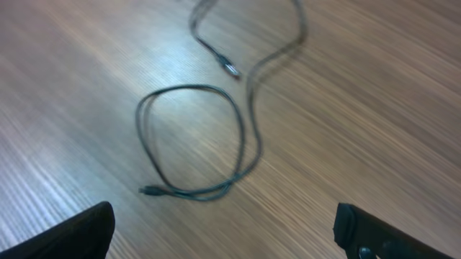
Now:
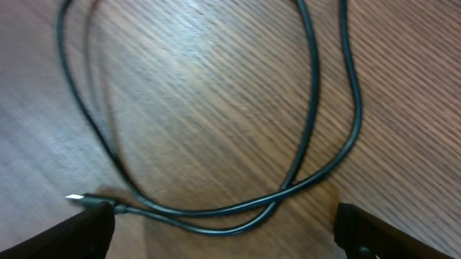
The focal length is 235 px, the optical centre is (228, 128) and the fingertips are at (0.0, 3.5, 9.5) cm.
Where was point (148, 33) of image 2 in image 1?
[172, 115]
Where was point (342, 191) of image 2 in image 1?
[256, 178]
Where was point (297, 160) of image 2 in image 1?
[237, 166]
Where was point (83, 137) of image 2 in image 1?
[142, 162]
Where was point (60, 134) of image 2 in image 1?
[131, 162]
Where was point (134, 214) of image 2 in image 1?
[167, 195]
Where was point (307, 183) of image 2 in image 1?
[241, 174]
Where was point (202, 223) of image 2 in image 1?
[199, 196]
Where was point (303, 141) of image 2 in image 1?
[239, 158]
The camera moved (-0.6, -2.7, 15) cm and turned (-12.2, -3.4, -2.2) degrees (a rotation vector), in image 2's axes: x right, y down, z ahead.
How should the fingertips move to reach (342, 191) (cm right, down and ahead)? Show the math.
In image 1: (256, 178)
Lens distortion: small
With the camera's turn undone = (256, 178) rotated by (12.2, 3.4, 2.2) degrees = (269, 129)
Disparity in x = 269 − 342 = -73 px
Pixels from centre = 269 − 228 = 41 px
Depth = (focal length × move right − pixels from centre × move ahead) / disparity = (235 × (-0.6) − 41 × 15) / (-73) = (-141 − 615) / (-73) = -756 / (-73) = 10.4 cm
Right of the camera = (x − centre x) × depth / focal length = (342 − 228) × 10.4 / 235 = 5.0 cm
Down from the camera = (y − centre y) × depth / focal length = (191 − 128) × 10.4 / 235 = 2.8 cm
From the fingertips = (right, down, depth) − fingertips = (5.0, 2.8, 10.4) − (0.0, 3.5, 9.5) = (5.0, -0.7, 0.9) cm
Would the fingertips close on that exact spot? no
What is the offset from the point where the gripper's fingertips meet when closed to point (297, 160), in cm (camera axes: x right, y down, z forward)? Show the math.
In image 1: (237, 166)
Lens distortion: small
With the camera's turn undone = (237, 166) rotated by (12.2, 3.4, 2.2) degrees = (250, 116)
Disparity in x = 250 − 297 = -47 px
Pixels from centre = 250 − 228 = 22 px
Depth = (focal length × move right − pixels from centre × move ahead) / disparity = (235 × (-0.6) − 22 × 15) / (-47) = (-141 − 330) / (-47) = -471 / (-47) = 10.0 cm
Right of the camera = (x − centre x) × depth / focal length = (297 − 228) × 10.0 / 235 = 2.9 cm
Down from the camera = (y − centre y) × depth / focal length = (160 − 128) × 10.0 / 235 = 1.4 cm
From the fingertips = (right, down, depth) − fingertips = (2.9, 1.4, 10.0) − (0.0, 3.5, 9.5) = (2.9, -2.1, 0.5) cm
Would the fingertips close on that exact spot? maybe
